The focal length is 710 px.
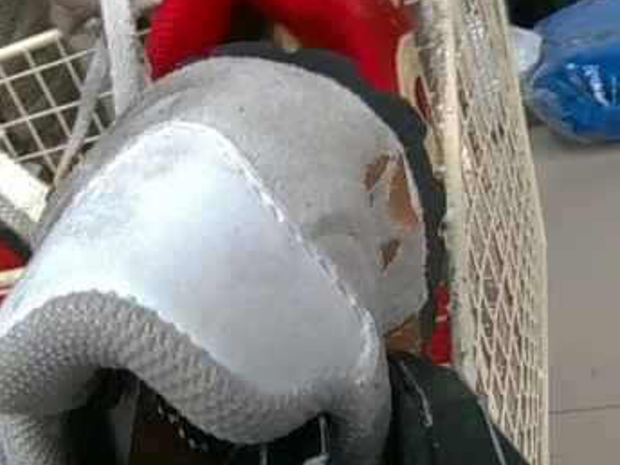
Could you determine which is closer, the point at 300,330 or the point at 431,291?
the point at 300,330

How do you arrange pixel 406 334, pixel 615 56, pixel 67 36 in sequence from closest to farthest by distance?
1. pixel 406 334
2. pixel 67 36
3. pixel 615 56

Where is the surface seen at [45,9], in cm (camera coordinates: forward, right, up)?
(23.4, -8.6, 7.2)

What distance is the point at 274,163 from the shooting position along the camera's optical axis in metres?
0.07

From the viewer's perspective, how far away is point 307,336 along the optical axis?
0.213ft

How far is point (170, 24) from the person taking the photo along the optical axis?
5.09 inches

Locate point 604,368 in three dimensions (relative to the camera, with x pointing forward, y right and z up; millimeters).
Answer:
(274, 115, -54)

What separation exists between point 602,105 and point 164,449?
1.339 ft

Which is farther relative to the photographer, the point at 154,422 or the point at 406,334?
the point at 406,334

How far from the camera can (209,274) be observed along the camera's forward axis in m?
0.06

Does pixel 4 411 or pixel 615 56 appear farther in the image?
pixel 615 56

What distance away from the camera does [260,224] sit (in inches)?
2.57

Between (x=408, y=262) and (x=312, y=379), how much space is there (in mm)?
37

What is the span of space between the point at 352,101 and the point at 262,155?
3.0 centimetres

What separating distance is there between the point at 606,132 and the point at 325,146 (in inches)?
15.32

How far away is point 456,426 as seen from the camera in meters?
0.07

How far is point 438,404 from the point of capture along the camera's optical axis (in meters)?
0.07

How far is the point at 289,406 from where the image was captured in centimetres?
6.2

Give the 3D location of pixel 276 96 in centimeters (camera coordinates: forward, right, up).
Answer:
(8.5, -0.4, 1.6)

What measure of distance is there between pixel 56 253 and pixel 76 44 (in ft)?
0.56

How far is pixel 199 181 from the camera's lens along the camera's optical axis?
0.215ft

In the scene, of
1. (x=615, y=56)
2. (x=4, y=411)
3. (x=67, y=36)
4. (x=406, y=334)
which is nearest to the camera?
(x=4, y=411)

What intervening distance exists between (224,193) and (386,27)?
0.282 ft
